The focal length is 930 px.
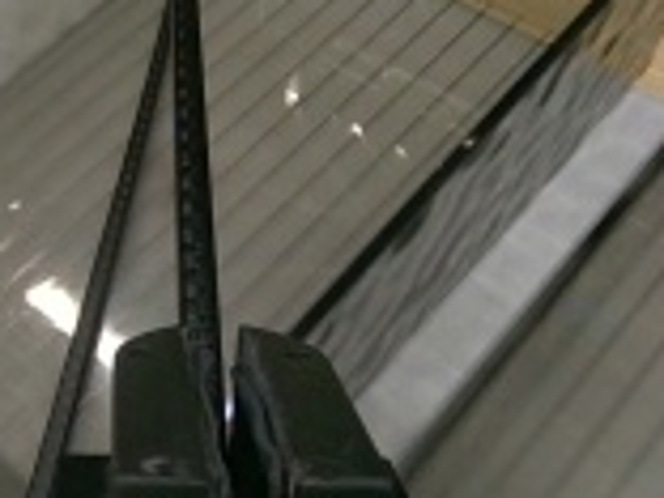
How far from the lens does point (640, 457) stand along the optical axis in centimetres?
23.1

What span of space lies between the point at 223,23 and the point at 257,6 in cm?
1.3

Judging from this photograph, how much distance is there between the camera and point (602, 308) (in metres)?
0.254

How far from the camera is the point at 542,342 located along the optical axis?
9.70 inches

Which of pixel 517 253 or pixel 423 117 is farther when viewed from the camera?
pixel 423 117

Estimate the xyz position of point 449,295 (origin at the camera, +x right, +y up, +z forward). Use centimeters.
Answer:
(2.9, -1.3, 25.2)

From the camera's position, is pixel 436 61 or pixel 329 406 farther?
pixel 436 61

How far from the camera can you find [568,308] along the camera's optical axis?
0.253 meters

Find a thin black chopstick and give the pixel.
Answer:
(185, 95)

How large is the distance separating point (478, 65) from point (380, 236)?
14.6cm

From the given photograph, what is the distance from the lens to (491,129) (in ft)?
0.609

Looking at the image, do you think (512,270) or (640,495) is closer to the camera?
(640,495)

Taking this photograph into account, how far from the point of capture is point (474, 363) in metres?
0.242

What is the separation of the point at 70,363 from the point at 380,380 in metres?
0.079

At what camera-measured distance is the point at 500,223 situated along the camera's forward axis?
255 millimetres

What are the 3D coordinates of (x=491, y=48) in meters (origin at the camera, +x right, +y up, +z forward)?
(0.046, 0.060, 0.306)

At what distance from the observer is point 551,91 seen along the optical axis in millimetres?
212

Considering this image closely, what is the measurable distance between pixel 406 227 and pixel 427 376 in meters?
0.075
